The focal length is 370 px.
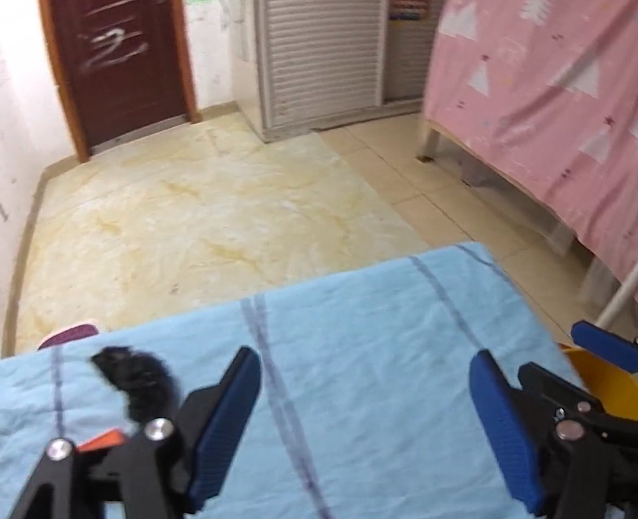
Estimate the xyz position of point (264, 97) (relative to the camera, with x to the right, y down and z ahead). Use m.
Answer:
(-0.313, -0.876, 1.883)

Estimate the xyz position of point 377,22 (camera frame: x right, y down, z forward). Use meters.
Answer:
(0.296, -1.367, 1.816)

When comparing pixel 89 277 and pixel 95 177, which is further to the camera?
pixel 95 177

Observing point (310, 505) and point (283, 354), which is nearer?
point (310, 505)

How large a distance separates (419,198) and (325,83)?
0.905 meters

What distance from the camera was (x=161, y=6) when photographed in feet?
5.780

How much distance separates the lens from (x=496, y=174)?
5.567 feet

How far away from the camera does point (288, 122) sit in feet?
6.786

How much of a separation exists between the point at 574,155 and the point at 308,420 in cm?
134.2

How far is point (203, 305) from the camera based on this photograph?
1.285 metres

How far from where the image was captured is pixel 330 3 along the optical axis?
164.0 centimetres

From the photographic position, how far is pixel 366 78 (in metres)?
2.065

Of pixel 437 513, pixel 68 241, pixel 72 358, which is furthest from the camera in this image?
pixel 68 241

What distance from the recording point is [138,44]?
186.6 cm

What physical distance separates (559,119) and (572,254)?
637 millimetres

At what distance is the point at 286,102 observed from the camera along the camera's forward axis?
77.62 inches

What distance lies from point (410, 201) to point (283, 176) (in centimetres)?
63.5

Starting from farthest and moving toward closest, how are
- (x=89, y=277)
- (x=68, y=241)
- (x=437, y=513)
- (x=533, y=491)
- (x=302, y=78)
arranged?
(x=302, y=78) → (x=68, y=241) → (x=89, y=277) → (x=437, y=513) → (x=533, y=491)

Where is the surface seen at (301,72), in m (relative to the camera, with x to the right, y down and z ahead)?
(-0.120, -1.026, 1.874)

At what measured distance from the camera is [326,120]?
7.033ft

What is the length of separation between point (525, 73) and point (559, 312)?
0.944 m

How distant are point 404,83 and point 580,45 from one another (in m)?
1.418

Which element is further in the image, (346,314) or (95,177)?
(95,177)
